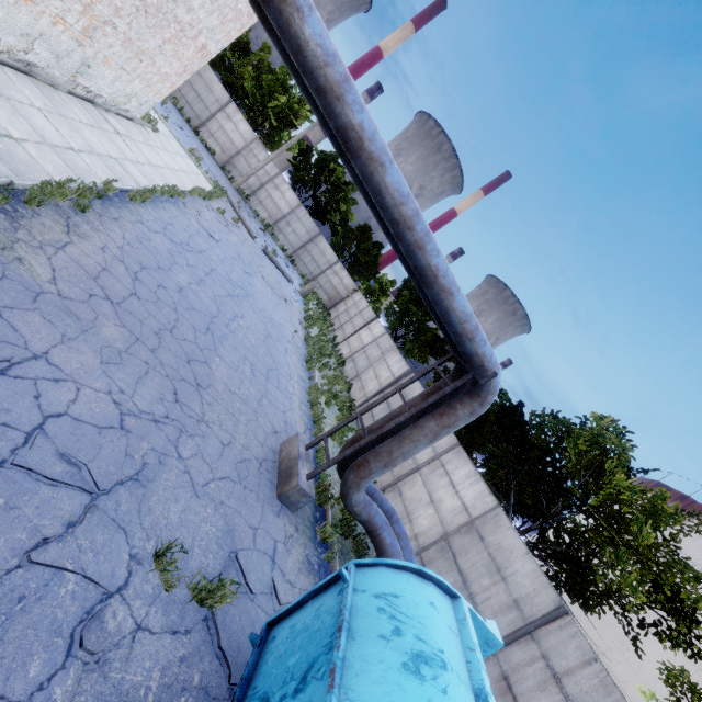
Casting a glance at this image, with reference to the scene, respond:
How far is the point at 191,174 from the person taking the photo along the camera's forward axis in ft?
57.9

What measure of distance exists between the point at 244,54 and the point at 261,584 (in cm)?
3852

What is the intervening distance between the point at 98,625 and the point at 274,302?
49.2 ft

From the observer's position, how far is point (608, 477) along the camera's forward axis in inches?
421

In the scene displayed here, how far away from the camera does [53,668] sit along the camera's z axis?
2918 millimetres

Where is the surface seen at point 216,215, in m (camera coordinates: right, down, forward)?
(-6.63, -6.68, 17.31)

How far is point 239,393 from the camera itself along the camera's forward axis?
8609mm

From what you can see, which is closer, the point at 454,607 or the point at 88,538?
the point at 88,538

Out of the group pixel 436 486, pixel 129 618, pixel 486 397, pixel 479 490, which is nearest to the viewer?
pixel 129 618

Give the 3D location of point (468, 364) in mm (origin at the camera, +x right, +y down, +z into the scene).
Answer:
(2380, 277, 7086)

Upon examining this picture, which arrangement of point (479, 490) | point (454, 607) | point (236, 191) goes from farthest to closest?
point (236, 191) → point (479, 490) → point (454, 607)

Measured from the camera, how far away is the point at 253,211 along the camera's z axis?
96.7ft

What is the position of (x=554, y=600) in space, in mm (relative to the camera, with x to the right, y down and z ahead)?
(4613, 5657, 7957)

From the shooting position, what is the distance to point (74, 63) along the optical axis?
9547 millimetres

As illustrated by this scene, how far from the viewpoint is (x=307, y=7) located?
440 centimetres

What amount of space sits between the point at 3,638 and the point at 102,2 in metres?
12.5

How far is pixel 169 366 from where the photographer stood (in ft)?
22.1

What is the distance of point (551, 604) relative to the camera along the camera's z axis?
26.0ft

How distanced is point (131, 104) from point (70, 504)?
15533 mm

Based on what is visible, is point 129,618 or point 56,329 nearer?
point 129,618

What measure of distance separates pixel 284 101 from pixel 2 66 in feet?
77.4

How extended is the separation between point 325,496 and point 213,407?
12.7ft
